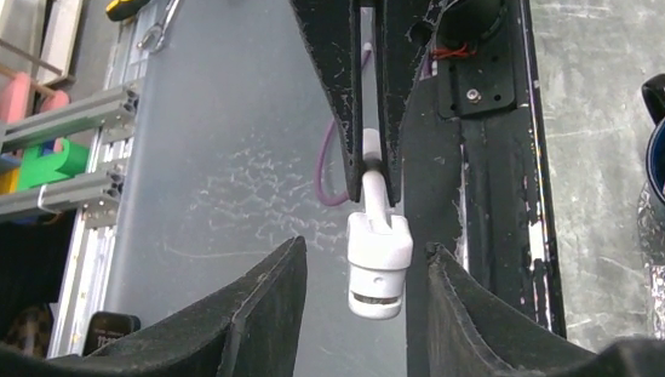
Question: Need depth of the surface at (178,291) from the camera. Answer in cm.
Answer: 58.1cm

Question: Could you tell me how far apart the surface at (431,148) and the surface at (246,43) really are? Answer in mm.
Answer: 300mm

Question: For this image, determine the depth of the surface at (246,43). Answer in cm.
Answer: 65.1cm

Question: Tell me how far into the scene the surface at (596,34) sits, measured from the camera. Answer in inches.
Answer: 16.8in

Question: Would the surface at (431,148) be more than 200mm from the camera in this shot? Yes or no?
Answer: yes

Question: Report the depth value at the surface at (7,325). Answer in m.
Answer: 0.947m

